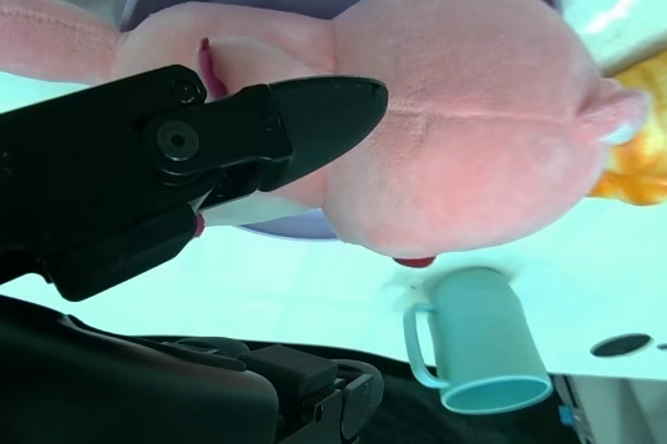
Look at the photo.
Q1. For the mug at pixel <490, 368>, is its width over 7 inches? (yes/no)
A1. No

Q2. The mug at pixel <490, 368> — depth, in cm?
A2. 33.7

